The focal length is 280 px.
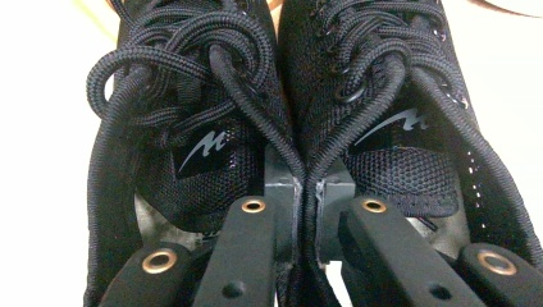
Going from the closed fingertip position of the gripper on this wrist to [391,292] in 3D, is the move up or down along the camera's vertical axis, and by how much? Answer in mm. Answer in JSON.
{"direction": "down", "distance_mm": 19}

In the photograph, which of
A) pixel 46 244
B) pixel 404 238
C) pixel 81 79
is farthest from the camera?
pixel 81 79

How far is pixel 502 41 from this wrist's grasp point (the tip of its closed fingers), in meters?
0.204

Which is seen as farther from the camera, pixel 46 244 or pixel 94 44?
pixel 94 44

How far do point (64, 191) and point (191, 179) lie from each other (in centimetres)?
16.3

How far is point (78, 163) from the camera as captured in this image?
205 mm

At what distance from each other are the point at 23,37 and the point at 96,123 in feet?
0.342

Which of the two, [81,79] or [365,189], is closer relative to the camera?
[365,189]

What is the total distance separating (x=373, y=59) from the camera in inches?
3.28

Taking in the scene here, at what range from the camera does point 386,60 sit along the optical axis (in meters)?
0.084

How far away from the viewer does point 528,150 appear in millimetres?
187

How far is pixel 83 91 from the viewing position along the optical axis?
216mm

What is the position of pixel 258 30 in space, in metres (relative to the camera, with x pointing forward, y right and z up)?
(0.088, -0.004, 0.040)

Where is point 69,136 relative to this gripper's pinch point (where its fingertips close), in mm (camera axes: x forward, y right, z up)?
(96, -163, 21)

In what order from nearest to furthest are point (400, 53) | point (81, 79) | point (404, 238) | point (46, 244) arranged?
point (404, 238) → point (400, 53) → point (46, 244) → point (81, 79)

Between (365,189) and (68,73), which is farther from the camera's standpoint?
(68,73)

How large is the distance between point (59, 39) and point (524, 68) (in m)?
0.358

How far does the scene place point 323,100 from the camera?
0.094 meters

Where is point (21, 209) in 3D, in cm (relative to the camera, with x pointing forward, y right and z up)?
(20.1, -18.2, -4.0)

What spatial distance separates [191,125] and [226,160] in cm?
1.6

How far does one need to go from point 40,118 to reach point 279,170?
225 millimetres

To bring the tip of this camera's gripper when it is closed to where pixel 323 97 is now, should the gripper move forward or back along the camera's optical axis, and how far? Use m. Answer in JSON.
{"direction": "back", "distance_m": 0.019}

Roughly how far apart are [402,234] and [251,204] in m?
0.037

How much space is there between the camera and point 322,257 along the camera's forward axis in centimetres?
8.4

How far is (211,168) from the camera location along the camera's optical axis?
0.096 m

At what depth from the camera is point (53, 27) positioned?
0.749ft

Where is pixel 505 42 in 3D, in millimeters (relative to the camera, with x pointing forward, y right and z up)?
(202, 171, 82)
